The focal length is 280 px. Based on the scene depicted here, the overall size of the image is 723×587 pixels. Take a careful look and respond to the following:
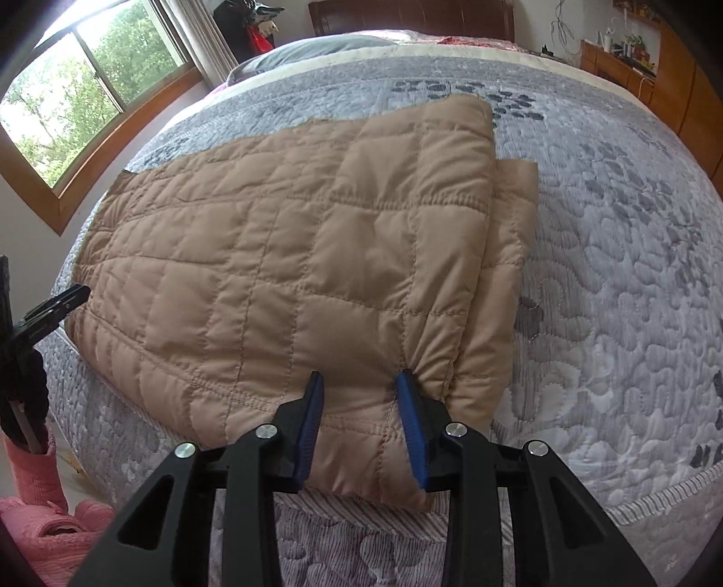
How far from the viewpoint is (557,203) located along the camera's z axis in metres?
0.17

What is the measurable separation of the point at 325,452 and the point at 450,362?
68mm

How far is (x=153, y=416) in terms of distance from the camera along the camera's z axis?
0.14 meters

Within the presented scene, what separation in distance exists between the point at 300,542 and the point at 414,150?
24.3 centimetres

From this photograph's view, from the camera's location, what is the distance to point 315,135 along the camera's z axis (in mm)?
190

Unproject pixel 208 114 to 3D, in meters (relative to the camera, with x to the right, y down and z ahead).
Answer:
(-0.368, -0.461, 0.461)

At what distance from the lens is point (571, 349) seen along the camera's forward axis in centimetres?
12.7

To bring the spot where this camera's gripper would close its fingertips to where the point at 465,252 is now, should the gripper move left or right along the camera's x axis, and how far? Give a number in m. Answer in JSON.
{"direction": "right", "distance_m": 0.045}

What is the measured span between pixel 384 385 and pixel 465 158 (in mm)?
127

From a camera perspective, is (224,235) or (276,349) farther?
(224,235)

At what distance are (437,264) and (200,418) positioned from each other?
146 millimetres

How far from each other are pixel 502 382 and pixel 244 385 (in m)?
0.12

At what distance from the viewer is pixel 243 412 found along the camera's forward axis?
4.73 inches

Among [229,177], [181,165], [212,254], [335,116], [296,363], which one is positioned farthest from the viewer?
[335,116]

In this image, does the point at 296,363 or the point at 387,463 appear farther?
the point at 296,363

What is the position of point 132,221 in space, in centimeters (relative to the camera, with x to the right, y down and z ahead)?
(-24.4, -9.1, 20.6)

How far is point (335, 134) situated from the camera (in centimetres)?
18.2

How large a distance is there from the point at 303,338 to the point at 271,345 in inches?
0.67

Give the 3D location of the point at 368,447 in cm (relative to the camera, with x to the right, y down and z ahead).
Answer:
(0.3, 5.9, 10.6)

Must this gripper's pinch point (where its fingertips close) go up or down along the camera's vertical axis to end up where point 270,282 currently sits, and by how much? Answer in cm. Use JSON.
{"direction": "up", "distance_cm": 4.9}

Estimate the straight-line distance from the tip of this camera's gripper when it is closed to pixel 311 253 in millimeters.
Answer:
69

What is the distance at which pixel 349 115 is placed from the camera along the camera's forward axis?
0.27 metres

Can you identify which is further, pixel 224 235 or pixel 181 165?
pixel 181 165

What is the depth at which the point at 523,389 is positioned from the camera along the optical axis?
12.6 cm

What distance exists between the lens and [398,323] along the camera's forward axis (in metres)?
0.12

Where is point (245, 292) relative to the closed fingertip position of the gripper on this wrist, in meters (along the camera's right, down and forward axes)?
(-0.062, -0.044, 0.005)

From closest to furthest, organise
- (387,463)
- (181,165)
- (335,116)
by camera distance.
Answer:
(387,463), (181,165), (335,116)
